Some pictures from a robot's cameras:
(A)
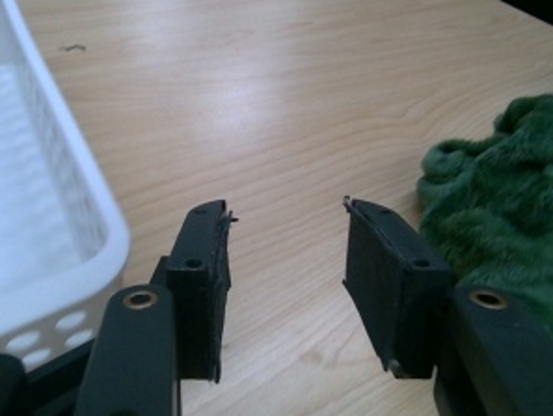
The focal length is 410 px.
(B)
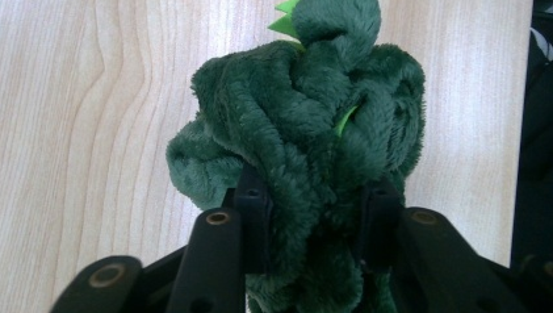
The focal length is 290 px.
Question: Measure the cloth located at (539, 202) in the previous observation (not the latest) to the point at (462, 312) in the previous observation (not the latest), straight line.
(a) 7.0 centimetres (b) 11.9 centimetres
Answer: b

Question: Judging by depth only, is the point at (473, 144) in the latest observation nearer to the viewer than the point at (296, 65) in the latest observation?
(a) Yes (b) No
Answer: b

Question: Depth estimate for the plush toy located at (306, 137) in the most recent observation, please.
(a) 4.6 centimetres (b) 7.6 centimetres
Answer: b

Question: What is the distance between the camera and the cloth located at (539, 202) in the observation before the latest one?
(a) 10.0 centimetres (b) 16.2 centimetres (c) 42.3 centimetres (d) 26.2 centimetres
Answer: b

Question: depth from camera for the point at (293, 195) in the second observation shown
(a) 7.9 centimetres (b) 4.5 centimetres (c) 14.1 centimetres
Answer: a

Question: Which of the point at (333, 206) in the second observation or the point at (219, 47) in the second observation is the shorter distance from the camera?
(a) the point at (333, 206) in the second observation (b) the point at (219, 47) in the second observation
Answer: a

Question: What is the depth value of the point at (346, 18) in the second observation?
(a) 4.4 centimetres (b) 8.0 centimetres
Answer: b

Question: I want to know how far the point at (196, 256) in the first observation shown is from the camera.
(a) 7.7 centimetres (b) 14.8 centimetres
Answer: a

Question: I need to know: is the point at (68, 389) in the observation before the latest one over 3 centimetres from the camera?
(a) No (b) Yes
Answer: b

